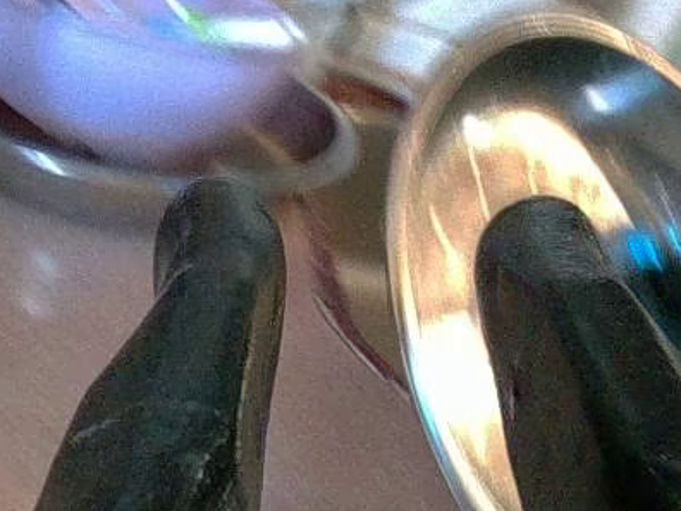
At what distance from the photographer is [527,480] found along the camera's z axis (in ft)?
0.27

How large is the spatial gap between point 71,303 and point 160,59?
0.08 metres

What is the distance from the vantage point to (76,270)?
0.22 m

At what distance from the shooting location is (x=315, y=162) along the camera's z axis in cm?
29.1

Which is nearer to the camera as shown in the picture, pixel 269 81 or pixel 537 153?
pixel 537 153

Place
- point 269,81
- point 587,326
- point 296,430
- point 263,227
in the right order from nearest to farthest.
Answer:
point 587,326 → point 263,227 → point 296,430 → point 269,81

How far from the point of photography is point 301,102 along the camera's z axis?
12.74 inches

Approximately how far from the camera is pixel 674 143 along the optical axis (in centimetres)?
21.5

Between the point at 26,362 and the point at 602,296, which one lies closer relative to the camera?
the point at 602,296

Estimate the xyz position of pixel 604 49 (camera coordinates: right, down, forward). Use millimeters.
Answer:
(79, -62, 205)

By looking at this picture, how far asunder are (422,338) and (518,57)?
87 millimetres

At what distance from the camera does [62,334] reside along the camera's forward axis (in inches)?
7.61

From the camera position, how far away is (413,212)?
0.518ft

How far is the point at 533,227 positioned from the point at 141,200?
164 mm

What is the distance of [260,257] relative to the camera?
0.283ft

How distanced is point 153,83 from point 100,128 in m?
0.03

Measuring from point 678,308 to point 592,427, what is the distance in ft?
0.50

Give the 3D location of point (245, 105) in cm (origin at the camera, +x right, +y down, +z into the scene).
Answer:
(-3.5, -5.5, 25.0)

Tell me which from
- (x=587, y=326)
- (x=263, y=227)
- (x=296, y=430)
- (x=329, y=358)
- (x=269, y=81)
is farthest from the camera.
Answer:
(x=269, y=81)

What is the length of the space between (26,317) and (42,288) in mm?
14

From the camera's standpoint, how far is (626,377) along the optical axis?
0.212ft

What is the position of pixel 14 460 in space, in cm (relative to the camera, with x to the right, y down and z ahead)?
(-7.3, 4.6, 15.6)
